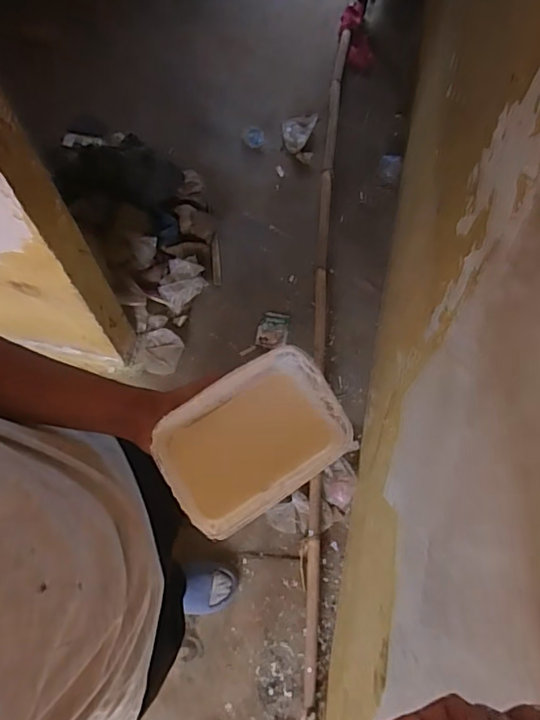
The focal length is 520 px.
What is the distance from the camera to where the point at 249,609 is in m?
1.34

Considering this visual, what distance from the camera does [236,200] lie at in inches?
69.37

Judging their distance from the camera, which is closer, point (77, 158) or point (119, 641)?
point (119, 641)

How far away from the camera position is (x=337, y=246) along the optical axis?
170.9 centimetres

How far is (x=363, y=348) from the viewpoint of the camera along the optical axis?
5.138 feet

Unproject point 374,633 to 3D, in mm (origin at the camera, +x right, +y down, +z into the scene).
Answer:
(254, 664, 1267)

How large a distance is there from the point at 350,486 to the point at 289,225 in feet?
2.84

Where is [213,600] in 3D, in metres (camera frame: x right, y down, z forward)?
(-0.138, 0.595, 1.290)

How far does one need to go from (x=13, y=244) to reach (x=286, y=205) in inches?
38.55

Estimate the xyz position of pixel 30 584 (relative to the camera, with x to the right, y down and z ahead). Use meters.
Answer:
(-0.157, 0.147, 0.342)

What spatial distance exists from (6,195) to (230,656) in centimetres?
115.0

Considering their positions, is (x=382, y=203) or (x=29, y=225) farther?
(x=382, y=203)

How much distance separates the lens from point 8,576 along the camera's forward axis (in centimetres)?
32.7

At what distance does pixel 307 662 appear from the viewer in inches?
50.13

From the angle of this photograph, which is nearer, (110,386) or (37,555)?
(37,555)

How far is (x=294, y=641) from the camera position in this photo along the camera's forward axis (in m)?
1.30

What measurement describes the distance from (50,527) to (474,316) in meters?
0.55

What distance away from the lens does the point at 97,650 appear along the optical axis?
39.0cm

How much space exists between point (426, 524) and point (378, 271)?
3.445 feet

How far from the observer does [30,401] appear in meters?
0.45

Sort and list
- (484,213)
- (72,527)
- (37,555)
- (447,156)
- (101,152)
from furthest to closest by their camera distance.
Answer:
(101,152), (447,156), (484,213), (72,527), (37,555)

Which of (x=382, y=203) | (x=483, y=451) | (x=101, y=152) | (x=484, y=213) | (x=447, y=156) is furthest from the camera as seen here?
(x=382, y=203)

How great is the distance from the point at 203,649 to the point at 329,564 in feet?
1.24
